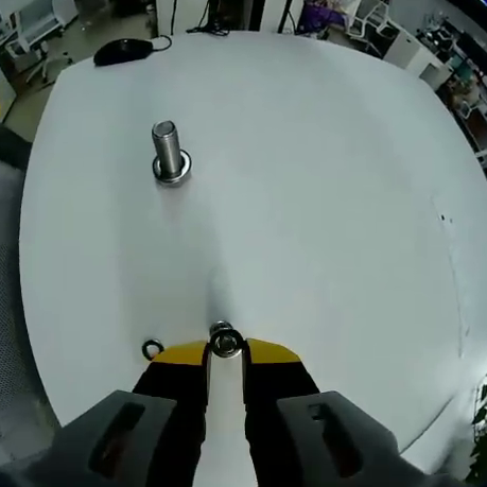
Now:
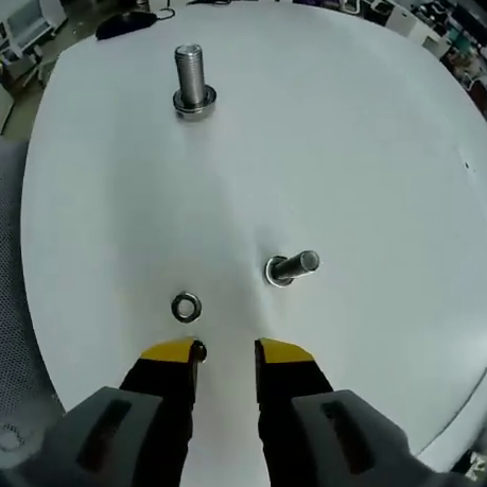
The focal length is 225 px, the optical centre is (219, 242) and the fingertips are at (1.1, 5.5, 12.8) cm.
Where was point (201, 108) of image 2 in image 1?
[177, 178]
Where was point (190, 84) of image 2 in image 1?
[167, 159]
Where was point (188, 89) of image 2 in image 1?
[165, 162]
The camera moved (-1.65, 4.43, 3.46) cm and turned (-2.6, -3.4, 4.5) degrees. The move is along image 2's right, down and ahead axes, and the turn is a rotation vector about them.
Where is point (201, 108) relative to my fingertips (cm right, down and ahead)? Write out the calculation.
Match in image 1: (177, 178)
Lens distortion: too large to triangulate
Depth ≈ 15.8 cm
Right of the camera ≈ -1.5 cm
Down from the camera ≈ -10.9 cm
From the fingertips = (right, down, depth) - fingertips = (-1.5, -10.9, 15.8) - (1.1, 5.5, 12.8) = (-2.6, -16.4, 3.0) cm
Between the fingers? no
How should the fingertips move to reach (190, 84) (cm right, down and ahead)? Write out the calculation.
Match in image 1: (167, 159)
Lens distortion: too large to triangulate
Depth ≈ 13.7 cm
Right of the camera ≈ -2.2 cm
Down from the camera ≈ -11.9 cm
From the fingertips = (right, down, depth) - fingertips = (-2.2, -11.9, 13.7) - (1.1, 5.5, 12.8) = (-3.3, -17.4, 0.9) cm
Between the fingers? no
